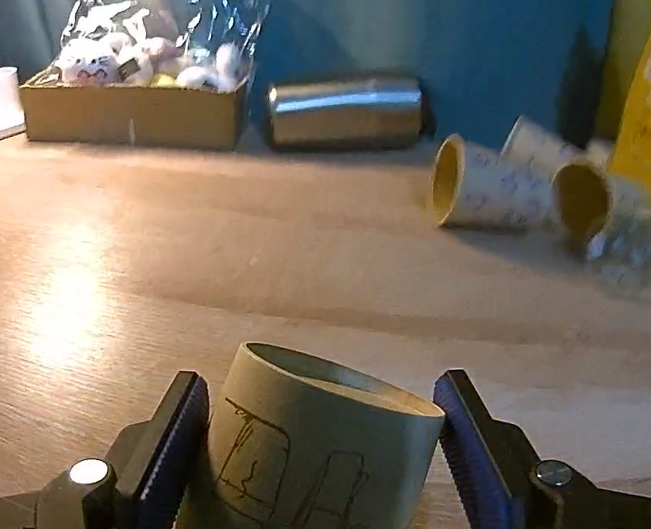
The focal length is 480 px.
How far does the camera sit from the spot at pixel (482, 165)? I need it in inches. about 13.0 in
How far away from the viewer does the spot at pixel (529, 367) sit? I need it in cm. about 24.2 cm
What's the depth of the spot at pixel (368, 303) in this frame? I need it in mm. about 280 mm
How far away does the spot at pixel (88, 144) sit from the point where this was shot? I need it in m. about 0.460 m
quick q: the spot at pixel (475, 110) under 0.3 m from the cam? no
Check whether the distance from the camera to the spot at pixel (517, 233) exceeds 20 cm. yes
